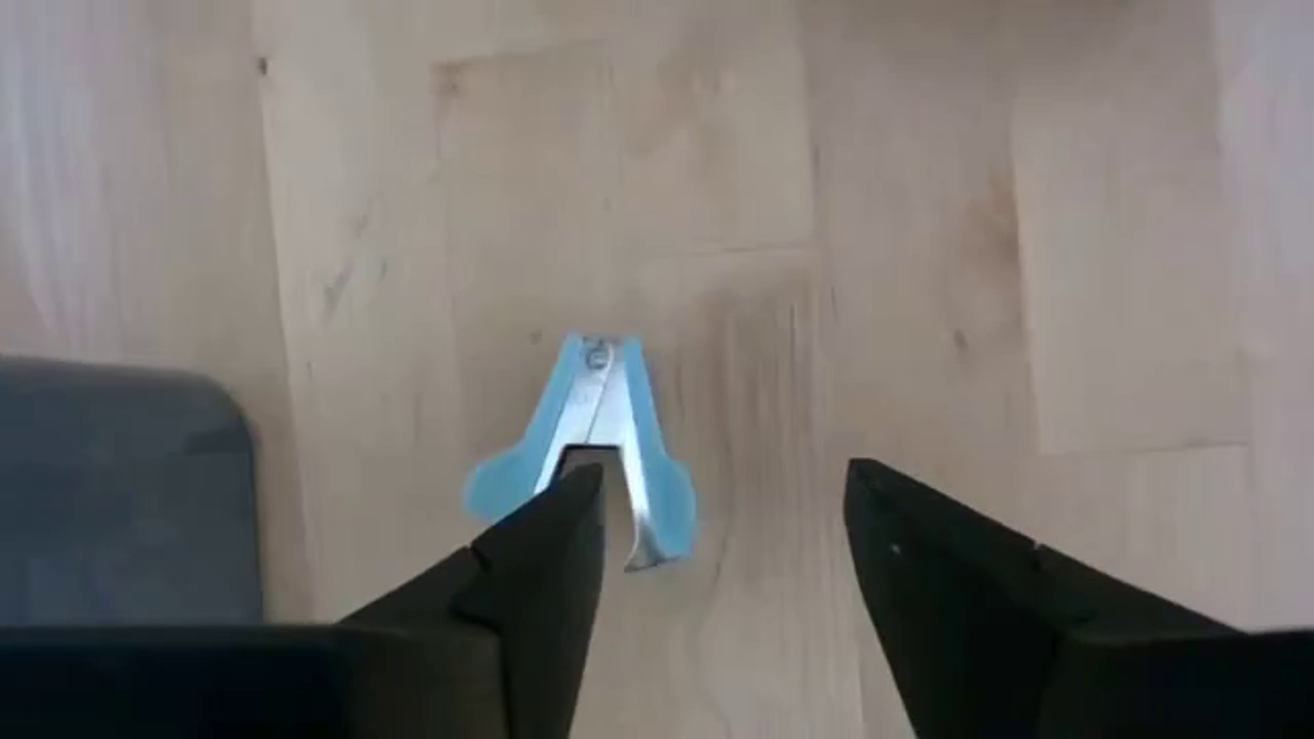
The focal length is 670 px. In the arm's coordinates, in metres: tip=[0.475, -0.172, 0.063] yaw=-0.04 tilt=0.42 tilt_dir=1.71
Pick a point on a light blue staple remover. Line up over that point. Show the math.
Light blue staple remover: at (596, 411)
Going straight down, the gripper lands at: (720, 460)
Error right in the image ≈ -0.028 m
Error up in the image ≈ 0.012 m
Image right, in the arm's axes = (cos(yaw), sin(yaw)) = (cos(-0.04), sin(-0.04)) = (0.999, -0.040)
Image up, in the arm's axes = (-sin(yaw), cos(yaw)) = (0.040, 0.999)
Move = error right × image right + error up × image up = -0.028 × (0.999, -0.040) + 0.012 × (0.040, 0.999) = (-0.027, 0.013) m
Target = tip + move = (0.475, -0.172) + (-0.027, 0.013) = (0.448, -0.159) m
Distance to move = √((-0.027)² + 0.013²) = 0.030 m
Lined up to begin with (within 0.02 m)? 0.030 ≥ 0.02, so no
